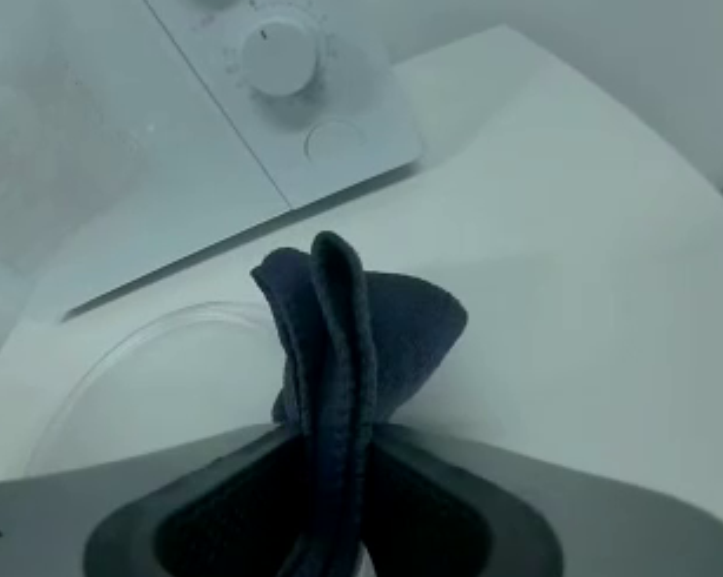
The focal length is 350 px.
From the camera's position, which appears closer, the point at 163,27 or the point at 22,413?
the point at 163,27

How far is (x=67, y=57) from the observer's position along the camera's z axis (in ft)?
0.459

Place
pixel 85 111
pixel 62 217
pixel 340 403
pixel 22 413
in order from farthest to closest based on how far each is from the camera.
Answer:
pixel 22 413 → pixel 62 217 → pixel 85 111 → pixel 340 403

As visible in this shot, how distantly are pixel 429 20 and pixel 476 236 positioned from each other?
43.8cm

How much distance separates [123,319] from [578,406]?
344 millimetres

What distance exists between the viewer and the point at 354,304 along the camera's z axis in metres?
0.094

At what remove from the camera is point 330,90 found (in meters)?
0.174

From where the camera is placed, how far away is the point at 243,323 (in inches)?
8.19

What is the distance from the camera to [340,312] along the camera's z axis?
0.092 meters

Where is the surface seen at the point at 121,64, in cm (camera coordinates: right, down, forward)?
(-13.3, -12.3, 14.9)

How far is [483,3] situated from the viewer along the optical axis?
0.411 metres

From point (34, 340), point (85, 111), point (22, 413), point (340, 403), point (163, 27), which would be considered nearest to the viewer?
point (340, 403)

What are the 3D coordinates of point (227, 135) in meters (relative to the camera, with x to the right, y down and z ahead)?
(-0.080, -0.091, 0.191)

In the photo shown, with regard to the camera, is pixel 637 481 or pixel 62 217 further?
pixel 62 217

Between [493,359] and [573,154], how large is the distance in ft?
0.456

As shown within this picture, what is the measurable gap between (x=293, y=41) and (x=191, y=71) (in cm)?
6.1

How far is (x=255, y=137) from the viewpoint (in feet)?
0.634

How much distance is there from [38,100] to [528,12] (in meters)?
0.601

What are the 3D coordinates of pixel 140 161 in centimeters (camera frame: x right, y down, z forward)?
(-14.5, -8.1, 19.8)

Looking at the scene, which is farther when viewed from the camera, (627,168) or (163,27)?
(627,168)

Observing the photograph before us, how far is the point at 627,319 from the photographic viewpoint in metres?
0.129

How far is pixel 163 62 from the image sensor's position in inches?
6.00
